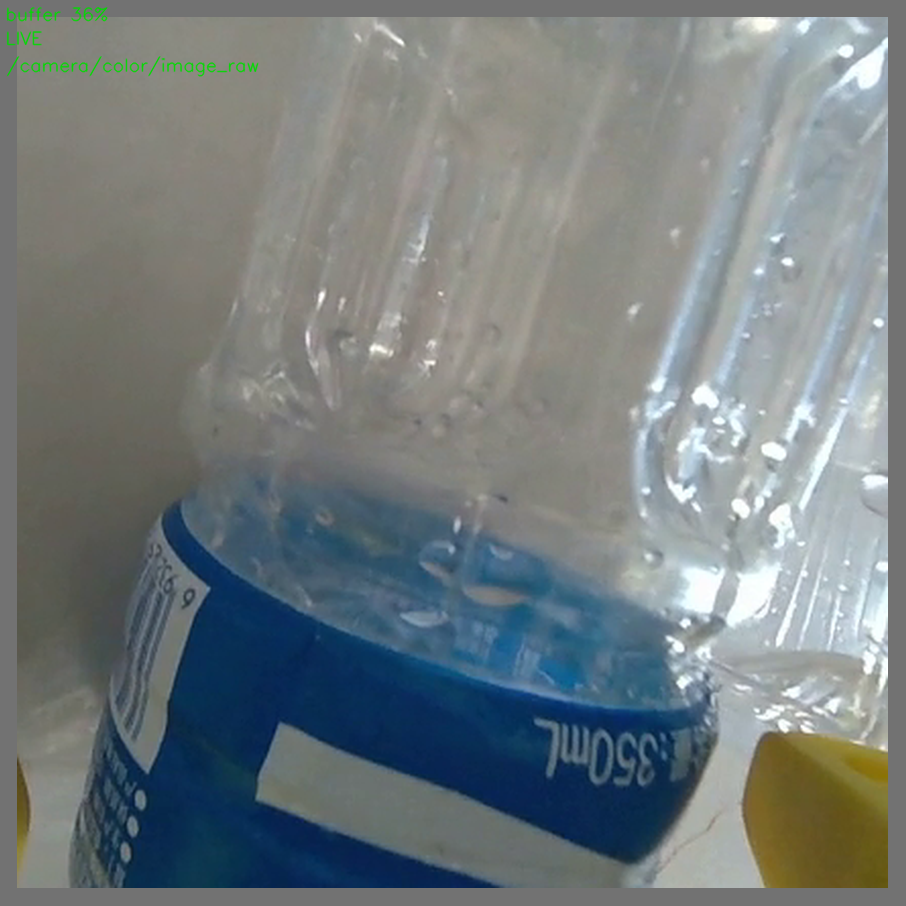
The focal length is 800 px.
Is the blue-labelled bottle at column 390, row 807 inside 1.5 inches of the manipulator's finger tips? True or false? True.
